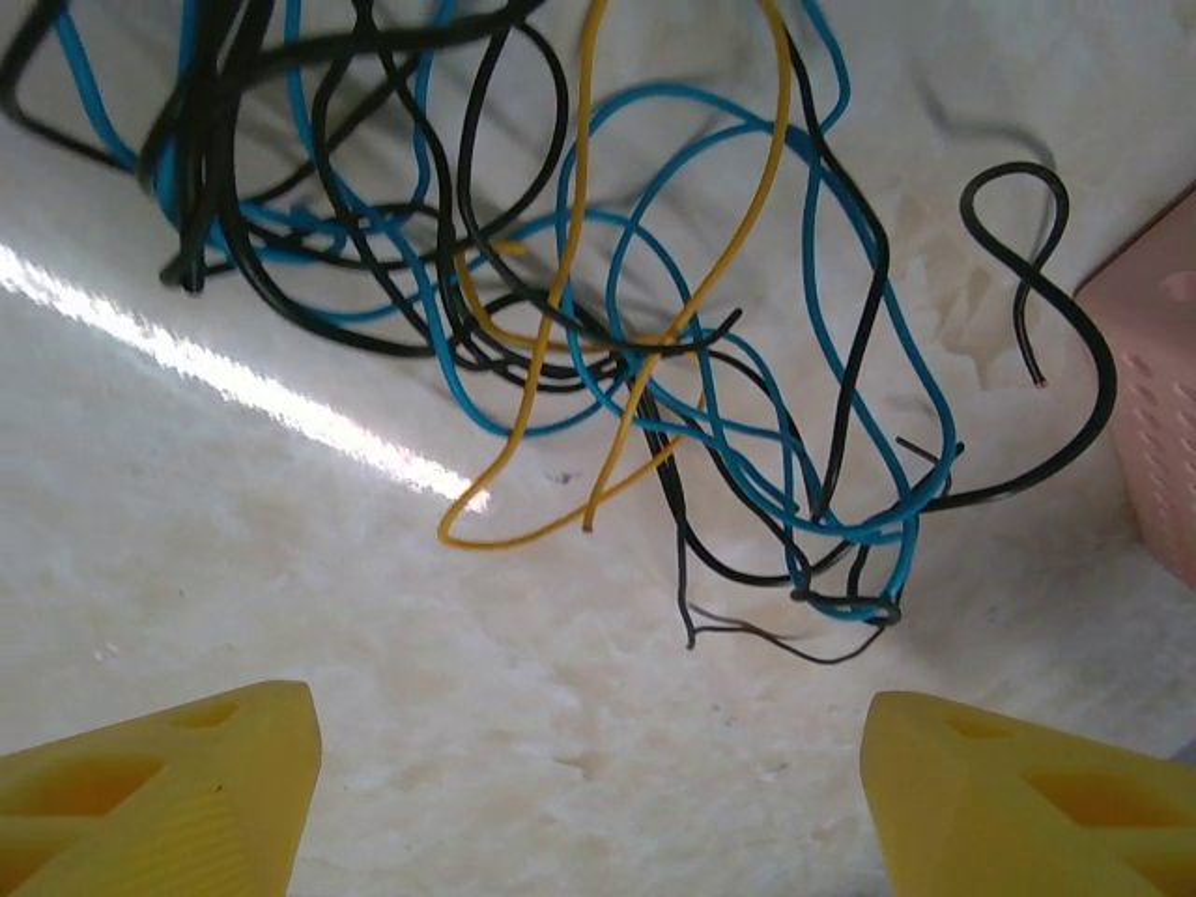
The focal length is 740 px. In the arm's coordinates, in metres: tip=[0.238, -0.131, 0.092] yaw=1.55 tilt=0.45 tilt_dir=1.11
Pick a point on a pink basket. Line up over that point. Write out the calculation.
Pink basket: at (1140, 299)
Spot straight below the gripper: (438, 405)
Gap right in the picture ≈ 0.182 m
Gap up in the picture ≈ 0.002 m
Picture right, in the arm's axes = (cos(yaw), sin(yaw)) = (cos(1.55), sin(1.55)) = (0.021, 1.000)
Picture up, in the arm's axes = (-sin(yaw), cos(yaw)) = (-1.000, 0.021)
Move = gap right × picture right + gap up × picture up = 0.182 × (0.021, 1.000) + 0.002 × (-1.000, 0.021) = (0.002, 0.182) m
Target = tip + move = (0.238, -0.131) + (0.002, 0.182) = (0.240, 0.051) m
Distance to move = √(0.002² + 0.182²) = 0.182 m
Lined up before the move (within 0.02 m)? 0.182 ≥ 0.02, so no
